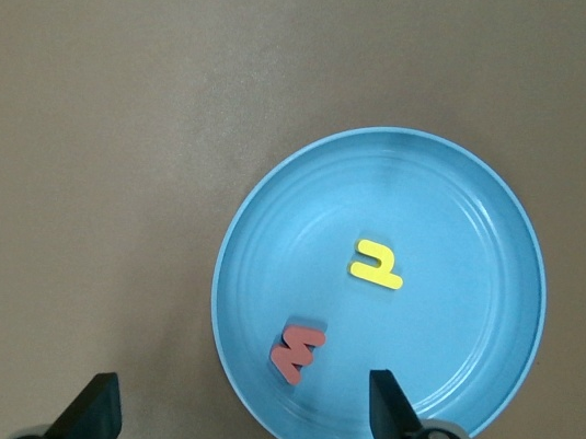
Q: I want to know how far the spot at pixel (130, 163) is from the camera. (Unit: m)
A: The depth is 0.249 metres.
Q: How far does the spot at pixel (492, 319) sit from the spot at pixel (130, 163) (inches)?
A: Best guess: 9.5 inches.
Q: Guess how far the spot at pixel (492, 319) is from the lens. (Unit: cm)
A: I'd say 26.9 centimetres.
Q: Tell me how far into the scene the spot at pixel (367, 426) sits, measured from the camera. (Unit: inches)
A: Around 10.2 inches.
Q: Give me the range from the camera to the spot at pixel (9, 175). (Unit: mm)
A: Its depth is about 240 millimetres.
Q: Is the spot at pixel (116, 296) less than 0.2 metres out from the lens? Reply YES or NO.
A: NO
